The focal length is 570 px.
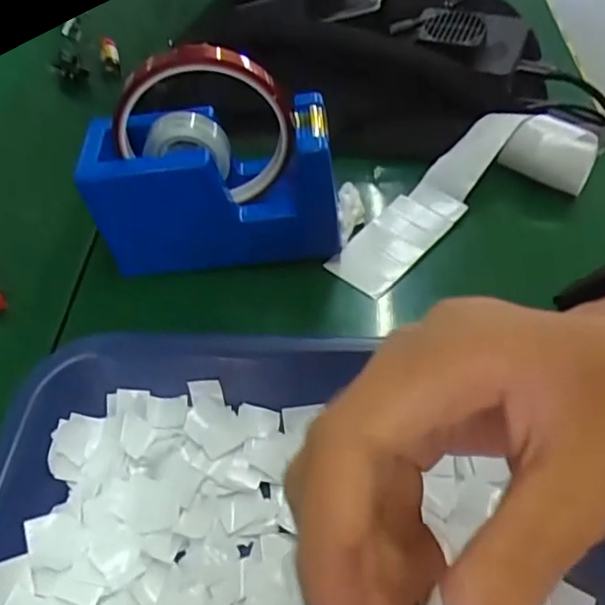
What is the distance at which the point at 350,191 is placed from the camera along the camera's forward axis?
0.346m

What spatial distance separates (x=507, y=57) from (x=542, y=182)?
0.322 feet

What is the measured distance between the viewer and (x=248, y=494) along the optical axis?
24.9 centimetres

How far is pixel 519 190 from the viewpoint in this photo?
36.2 centimetres

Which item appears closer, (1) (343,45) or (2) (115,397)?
(2) (115,397)

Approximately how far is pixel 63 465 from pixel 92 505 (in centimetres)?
2.4

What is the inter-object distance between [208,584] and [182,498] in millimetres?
37

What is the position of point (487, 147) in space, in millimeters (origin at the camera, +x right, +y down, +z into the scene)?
(116, -98, 360)

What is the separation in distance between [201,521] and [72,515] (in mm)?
52

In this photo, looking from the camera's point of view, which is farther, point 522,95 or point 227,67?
point 522,95

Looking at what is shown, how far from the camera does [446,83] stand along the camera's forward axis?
37.7 cm

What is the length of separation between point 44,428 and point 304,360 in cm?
11.8

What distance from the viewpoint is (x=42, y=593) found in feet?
0.731

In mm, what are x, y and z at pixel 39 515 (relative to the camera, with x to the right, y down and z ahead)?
(-107, 87, 234)

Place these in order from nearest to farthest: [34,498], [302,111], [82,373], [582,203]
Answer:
1. [34,498]
2. [82,373]
3. [302,111]
4. [582,203]

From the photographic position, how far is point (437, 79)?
37.5 cm

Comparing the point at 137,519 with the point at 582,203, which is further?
the point at 582,203

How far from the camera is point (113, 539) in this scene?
0.236m

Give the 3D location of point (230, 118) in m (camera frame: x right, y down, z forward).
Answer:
(-0.047, -0.121, 0.375)

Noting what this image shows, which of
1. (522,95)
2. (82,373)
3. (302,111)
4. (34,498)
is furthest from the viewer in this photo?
(522,95)

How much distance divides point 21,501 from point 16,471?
1.2 cm

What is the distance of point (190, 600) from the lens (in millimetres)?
220

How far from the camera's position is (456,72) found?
374 mm
